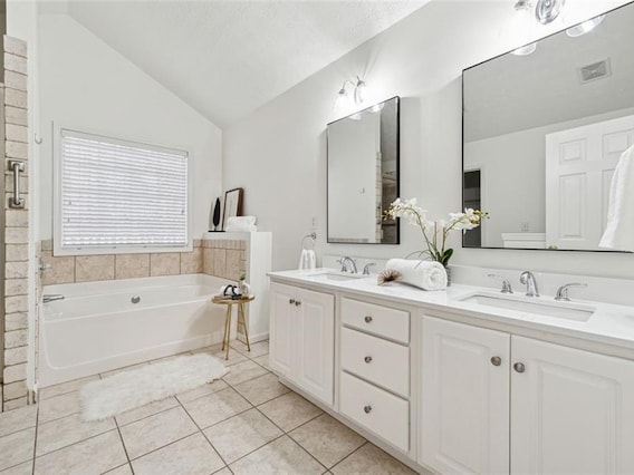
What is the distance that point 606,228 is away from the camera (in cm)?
126

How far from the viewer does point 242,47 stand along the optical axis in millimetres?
2824

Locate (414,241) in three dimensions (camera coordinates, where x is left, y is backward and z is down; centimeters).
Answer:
(-66, -206, 3)

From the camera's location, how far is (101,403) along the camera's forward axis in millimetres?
2032

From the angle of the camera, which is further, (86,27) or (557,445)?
(86,27)

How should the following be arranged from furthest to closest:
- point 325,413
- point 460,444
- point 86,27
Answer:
point 86,27
point 325,413
point 460,444

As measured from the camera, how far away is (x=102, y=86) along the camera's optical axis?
3.40 meters

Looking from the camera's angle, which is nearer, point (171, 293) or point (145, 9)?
point (145, 9)

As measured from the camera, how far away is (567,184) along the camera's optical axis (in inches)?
56.3

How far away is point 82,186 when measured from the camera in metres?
3.33

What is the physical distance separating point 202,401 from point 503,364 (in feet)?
6.08

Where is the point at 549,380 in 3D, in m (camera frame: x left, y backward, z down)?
(-0.77, -1.00, 0.47)

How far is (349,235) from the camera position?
2.50m

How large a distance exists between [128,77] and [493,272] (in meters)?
4.18

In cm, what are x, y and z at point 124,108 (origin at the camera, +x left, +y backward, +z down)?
(220, -355, -147)

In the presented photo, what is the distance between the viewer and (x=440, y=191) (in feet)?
6.31

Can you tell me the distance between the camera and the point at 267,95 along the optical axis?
328 centimetres

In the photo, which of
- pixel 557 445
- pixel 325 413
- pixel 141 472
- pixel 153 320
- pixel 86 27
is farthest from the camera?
pixel 86 27

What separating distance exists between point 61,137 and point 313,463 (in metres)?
3.77

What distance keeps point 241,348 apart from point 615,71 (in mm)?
3205

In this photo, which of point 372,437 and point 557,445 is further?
point 372,437

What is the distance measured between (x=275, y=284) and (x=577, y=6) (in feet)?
7.38

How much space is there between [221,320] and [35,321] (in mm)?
1441
